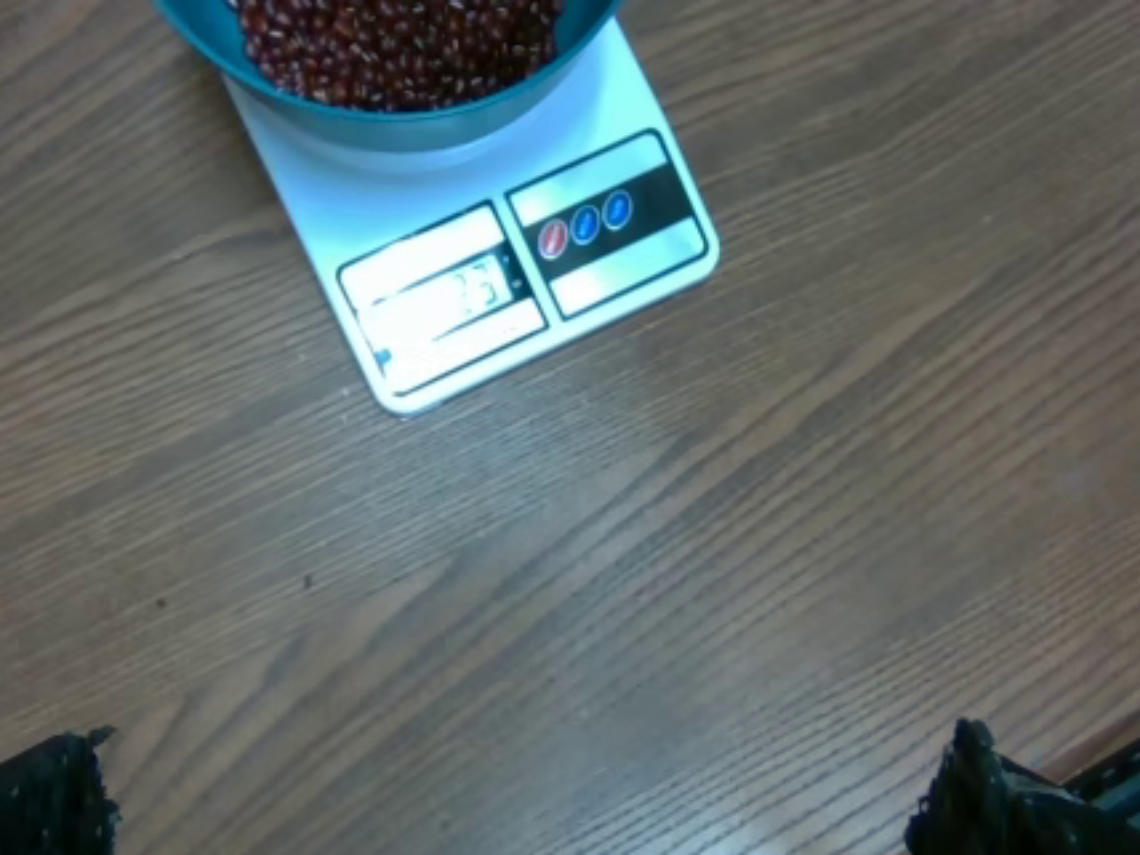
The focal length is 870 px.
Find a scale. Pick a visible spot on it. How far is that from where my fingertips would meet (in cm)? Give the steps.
Where the fingertips would meet: pixel (523, 788), depth: about 9.5 cm
Scale: pixel (491, 243), depth: about 34.0 cm
Forward = object depth - fingertip depth = 34.0 - 9.5 = 24.5 cm
Right of the fingertips: about -1.5 cm
Down from the fingertips: about -12.7 cm
Total distance = sqrt(forward^2 + right^2 + down^2) = sqrt(24.5^2 + (-1.5)^2 + (-12.7)^2) = 27.6 cm
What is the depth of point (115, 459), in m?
0.344
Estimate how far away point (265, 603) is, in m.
0.344
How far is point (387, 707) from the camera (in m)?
0.344
